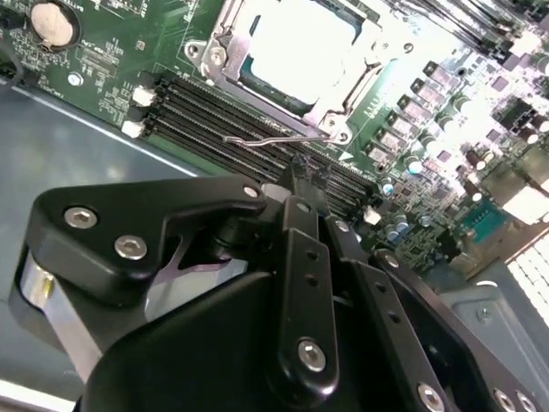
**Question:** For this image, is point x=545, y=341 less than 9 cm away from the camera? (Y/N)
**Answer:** N.

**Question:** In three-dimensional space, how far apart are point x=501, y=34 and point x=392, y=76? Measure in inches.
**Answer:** 2.0 in.

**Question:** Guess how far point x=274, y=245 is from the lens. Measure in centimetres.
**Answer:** 10.1 cm.

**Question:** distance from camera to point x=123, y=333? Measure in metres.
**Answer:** 0.066 m.

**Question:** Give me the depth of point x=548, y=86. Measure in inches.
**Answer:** 7.2 in.

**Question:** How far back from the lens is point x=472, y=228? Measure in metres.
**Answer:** 0.231 m.

